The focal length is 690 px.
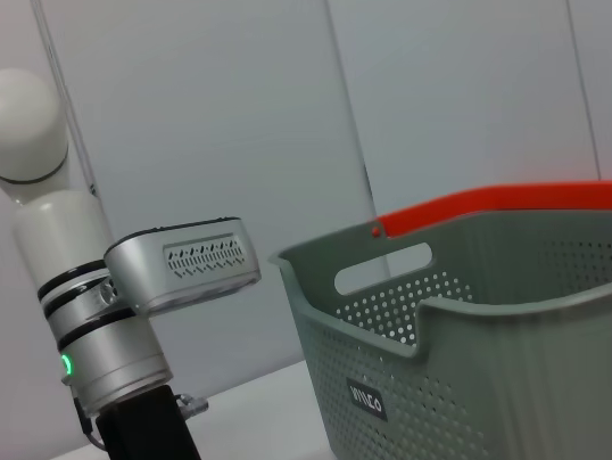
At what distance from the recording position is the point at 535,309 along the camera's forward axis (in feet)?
1.060

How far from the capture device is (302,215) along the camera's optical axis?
3.015 ft

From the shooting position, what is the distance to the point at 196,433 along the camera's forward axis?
2.516ft

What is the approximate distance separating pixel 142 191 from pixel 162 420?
42.3cm

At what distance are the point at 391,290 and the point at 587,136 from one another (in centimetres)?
22.9

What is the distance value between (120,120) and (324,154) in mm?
271

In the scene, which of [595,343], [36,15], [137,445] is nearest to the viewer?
[595,343]

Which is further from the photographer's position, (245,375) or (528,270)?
(245,375)

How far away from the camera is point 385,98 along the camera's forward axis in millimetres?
864

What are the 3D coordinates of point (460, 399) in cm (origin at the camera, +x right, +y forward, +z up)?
(8.3, 37.8, -9.1)

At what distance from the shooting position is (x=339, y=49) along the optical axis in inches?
36.25

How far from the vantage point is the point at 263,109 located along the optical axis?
89.1cm

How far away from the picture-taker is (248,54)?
0.880 m

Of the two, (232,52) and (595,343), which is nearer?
(595,343)

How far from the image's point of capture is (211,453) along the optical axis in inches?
27.86

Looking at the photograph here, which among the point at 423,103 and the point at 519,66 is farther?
the point at 423,103

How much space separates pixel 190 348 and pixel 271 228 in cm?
18.5

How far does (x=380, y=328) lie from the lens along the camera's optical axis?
0.685 m

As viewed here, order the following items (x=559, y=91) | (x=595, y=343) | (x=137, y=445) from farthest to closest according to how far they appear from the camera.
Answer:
(x=559, y=91) > (x=137, y=445) > (x=595, y=343)

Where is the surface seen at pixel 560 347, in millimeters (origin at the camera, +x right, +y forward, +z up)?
(119, 329, -55)

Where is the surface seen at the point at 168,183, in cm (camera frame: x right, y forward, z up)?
(-17.0, 85.0, 5.7)

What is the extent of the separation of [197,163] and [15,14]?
26.6 centimetres

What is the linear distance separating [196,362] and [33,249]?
0.409 m
